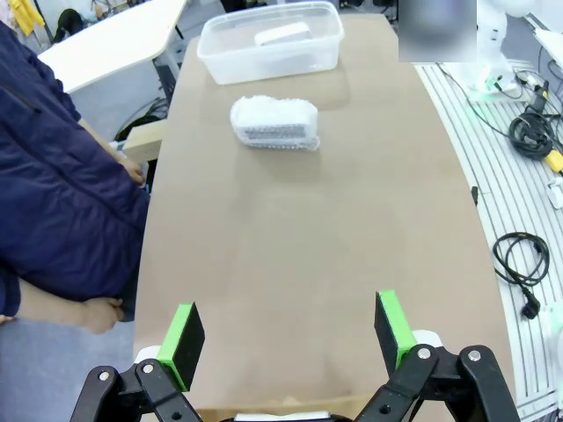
How far back from the lens is point (248, 230) in m? A rough figure will do.
0.53 m.
I'd like the distance from the camera to point (435, 183). Report lengths in m. A rough figure will do.
0.52 m.
What depth would a depth sensor at the camera report for point (415, 116) in m? A rough figure will do.
0.60 m.
Which one's further back, point (57, 316) or point (76, 381)?
Point (76, 381).
Roughly how far is point (248, 230) from point (415, 116) in the actual scene in m? A rough figure will do.
0.41 m.
So how far away from us is point (321, 163) in this picture in m? A rough figure will do.
0.57 m.
